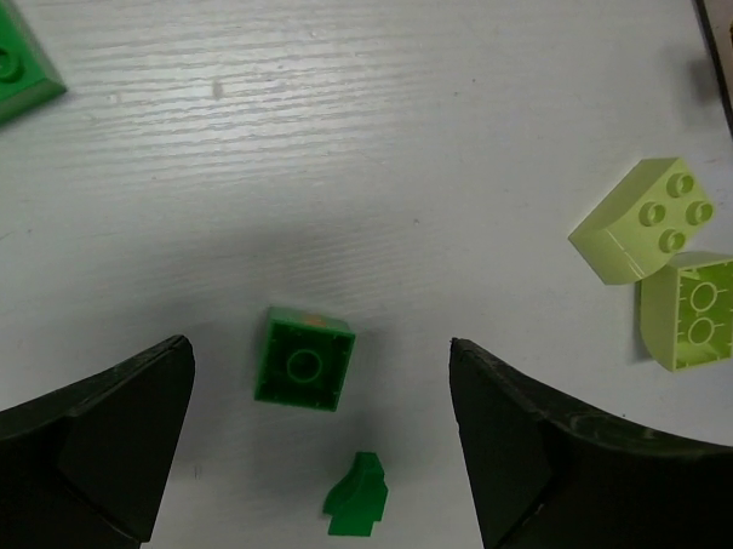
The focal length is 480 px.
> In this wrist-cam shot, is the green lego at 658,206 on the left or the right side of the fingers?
right
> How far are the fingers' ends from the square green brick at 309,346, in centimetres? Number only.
2.6
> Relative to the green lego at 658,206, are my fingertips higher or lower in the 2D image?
lower
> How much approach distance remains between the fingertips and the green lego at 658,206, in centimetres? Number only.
6.7
